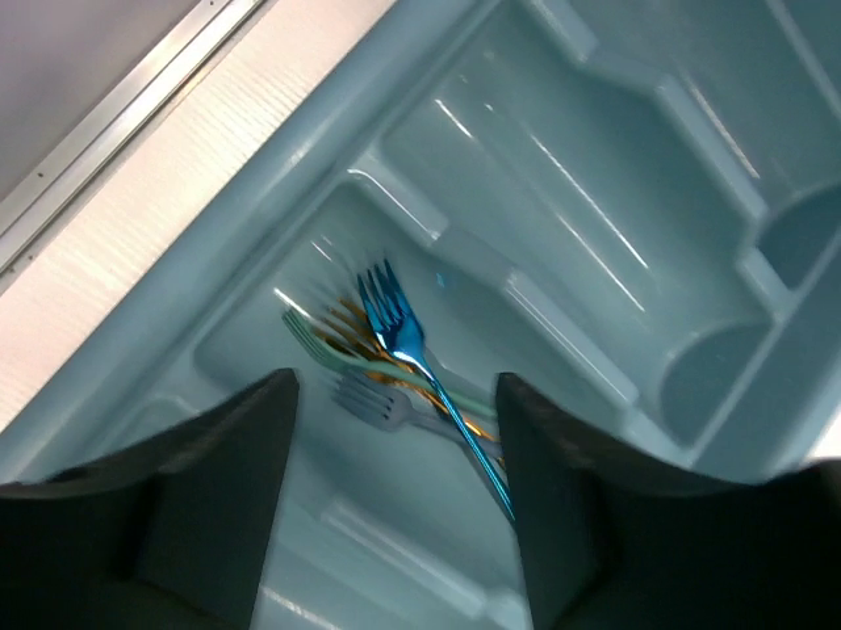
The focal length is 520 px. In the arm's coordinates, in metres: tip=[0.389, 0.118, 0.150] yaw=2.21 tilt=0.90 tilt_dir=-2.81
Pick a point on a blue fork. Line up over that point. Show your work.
Blue fork: pixel (398, 331)
Where the gripper would land: (321, 345)
Error right in the image ≈ 0.039 m
Error up in the image ≈ 0.007 m
Image right, in the arm's axes = (cos(yaw), sin(yaw)) = (cos(2.21), sin(2.21)) = (-0.597, 0.803)
Image up, in the arm's axes = (-sin(yaw), cos(yaw)) = (-0.803, -0.597)
Move = error right × image right + error up × image up = 0.039 × (-0.597, 0.803) + 0.007 × (-0.803, -0.597) = (-0.029, 0.027) m
New position = tip + move = (0.389, 0.118) + (-0.029, 0.027) = (0.360, 0.145) m
Length of the move = √((-0.029)² + 0.027²) = 0.040 m
Already lined up (within 0.02 m)? 0.040 ≥ 0.02, so no
